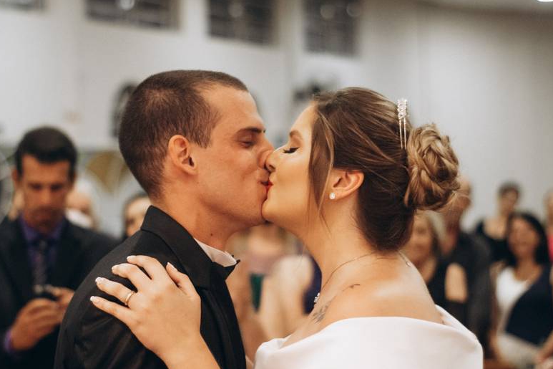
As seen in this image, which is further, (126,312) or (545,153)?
(545,153)

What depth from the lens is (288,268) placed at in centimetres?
473

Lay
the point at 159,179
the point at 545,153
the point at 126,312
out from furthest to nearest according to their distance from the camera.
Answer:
the point at 545,153 → the point at 159,179 → the point at 126,312

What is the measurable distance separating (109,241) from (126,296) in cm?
140

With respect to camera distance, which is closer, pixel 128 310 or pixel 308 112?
pixel 128 310

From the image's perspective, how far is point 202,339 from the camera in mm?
1880

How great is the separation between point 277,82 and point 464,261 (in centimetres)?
750

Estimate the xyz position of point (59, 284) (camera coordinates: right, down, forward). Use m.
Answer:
(-0.74, 0.34, 3.07)

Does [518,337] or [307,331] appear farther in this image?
[518,337]

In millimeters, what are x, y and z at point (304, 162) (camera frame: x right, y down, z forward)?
(66, -53, 2157)

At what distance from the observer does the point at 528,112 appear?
5249mm

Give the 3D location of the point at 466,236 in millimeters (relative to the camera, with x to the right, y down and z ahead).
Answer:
(1040, 283, 4971)

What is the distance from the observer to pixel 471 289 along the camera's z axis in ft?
15.6

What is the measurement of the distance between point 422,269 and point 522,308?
210 centimetres

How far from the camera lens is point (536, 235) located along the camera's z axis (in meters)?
6.07

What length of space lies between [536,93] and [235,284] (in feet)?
7.06

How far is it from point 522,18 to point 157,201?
2.83m

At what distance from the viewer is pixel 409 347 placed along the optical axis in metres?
1.93

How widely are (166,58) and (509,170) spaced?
217 inches

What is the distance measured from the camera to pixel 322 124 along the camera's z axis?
2151 mm

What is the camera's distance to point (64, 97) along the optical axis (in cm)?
943

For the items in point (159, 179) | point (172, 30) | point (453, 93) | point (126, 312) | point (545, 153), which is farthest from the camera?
point (172, 30)

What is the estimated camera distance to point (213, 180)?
2.13 metres
